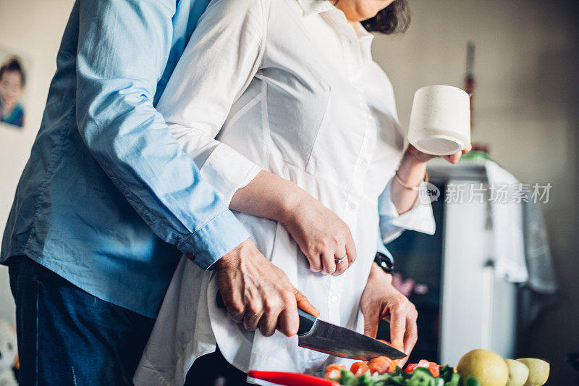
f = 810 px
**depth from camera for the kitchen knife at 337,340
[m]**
It's about 1.08 m away.

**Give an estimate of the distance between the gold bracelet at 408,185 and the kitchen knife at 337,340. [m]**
Straight line: 0.42 m.

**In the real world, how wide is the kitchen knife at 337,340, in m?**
Something like 0.04 m.

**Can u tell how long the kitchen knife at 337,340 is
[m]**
About 0.26 m, I think.

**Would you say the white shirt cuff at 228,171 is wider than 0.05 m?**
yes

